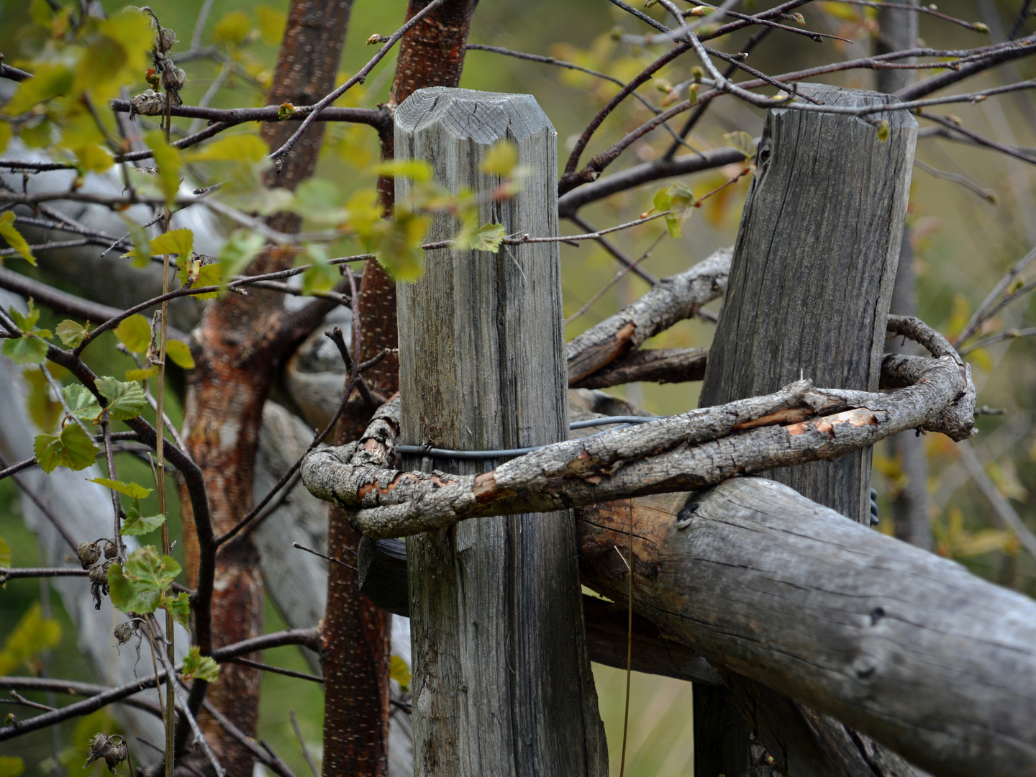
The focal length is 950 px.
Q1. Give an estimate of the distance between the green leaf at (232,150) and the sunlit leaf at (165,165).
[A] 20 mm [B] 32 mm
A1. [B]

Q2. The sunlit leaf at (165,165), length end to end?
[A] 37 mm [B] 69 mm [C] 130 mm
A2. [A]

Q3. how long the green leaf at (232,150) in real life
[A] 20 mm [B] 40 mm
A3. [B]

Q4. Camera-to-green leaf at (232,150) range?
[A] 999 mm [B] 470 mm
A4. [B]

